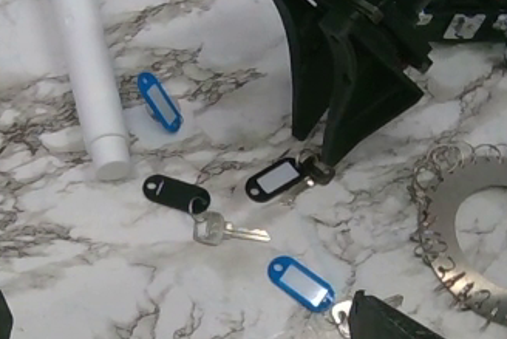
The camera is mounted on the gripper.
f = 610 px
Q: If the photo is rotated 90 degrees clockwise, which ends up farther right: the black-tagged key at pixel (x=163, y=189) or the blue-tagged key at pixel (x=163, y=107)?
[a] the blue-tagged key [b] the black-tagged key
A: [a] the blue-tagged key
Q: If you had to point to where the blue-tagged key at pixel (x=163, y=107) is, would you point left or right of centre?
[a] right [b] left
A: [b] left
